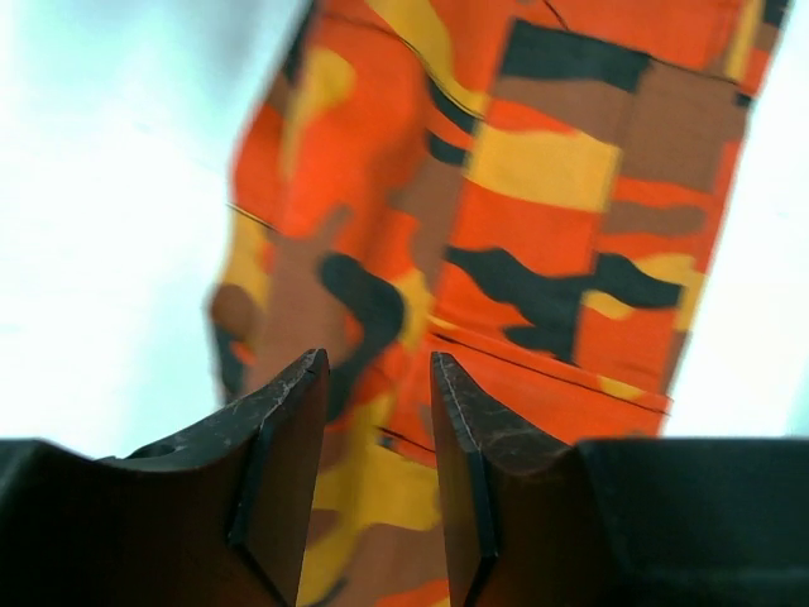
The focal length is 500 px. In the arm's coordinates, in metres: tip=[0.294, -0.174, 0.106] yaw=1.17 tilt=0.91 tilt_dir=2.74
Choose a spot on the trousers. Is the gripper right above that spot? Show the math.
Trousers: at (531, 215)
Where the gripper would land: (384, 350)
Error right in the picture: about 0.068 m
Error up in the picture: about 0.062 m
Picture right, in the arm's axes = (cos(yaw), sin(yaw)) = (cos(1.17), sin(1.17)) = (0.390, 0.921)
Picture up, in the arm's axes = (-sin(yaw), cos(yaw)) = (-0.921, 0.390)
Move = error right * picture right + error up * picture up = 0.068 * (0.390, 0.921) + 0.062 * (-0.921, 0.390) = (-0.031, 0.087) m
Goal = tip + move = (0.294, -0.174) + (-0.031, 0.087) = (0.263, -0.087) m
Distance to move = sqrt((-0.031)^2 + 0.087^2) = 0.092 m
Lined up (within 0.02 m)? 0.092 >= 0.02, so no
